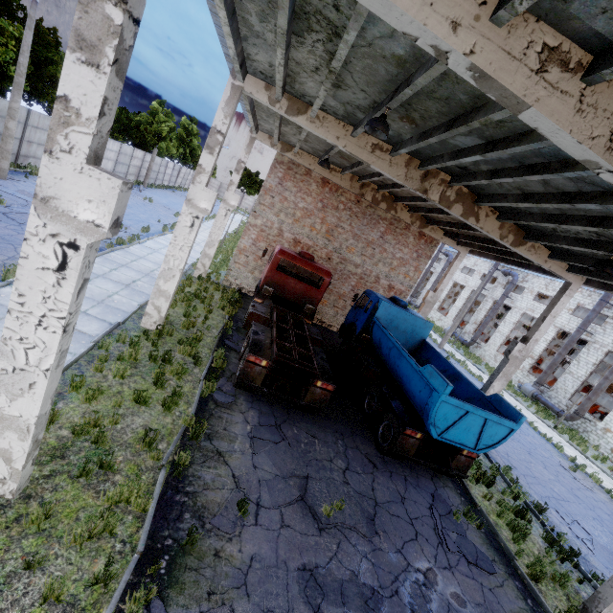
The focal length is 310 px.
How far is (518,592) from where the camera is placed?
7207 millimetres

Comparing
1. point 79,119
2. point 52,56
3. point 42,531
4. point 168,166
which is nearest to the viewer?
point 79,119

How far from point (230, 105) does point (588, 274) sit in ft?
40.4

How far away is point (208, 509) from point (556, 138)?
780 centimetres

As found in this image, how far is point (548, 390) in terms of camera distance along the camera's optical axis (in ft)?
91.5

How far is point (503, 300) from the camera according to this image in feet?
115

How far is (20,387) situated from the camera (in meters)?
3.91

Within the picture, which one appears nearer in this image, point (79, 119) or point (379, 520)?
point (79, 119)

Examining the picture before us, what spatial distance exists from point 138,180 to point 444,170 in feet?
125

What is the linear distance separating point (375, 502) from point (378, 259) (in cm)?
1319

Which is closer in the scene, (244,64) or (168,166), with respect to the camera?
(244,64)

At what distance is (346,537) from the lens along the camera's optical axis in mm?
6406

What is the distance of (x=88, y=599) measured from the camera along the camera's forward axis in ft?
12.8

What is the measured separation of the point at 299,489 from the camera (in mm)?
6961

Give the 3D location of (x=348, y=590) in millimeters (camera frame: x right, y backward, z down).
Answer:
(743, -5465, 5064)

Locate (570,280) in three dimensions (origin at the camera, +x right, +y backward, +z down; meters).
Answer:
(9.52, -11.05, -0.95)

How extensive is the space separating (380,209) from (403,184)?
7.97 metres

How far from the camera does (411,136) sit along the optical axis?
25.6ft

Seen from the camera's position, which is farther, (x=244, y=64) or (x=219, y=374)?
(x=219, y=374)

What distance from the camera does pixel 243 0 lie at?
5047mm

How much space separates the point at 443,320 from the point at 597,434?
2273 centimetres

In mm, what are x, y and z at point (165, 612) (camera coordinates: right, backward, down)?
(-1883, -4086, 4080)

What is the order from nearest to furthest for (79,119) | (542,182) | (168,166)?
(79,119), (542,182), (168,166)
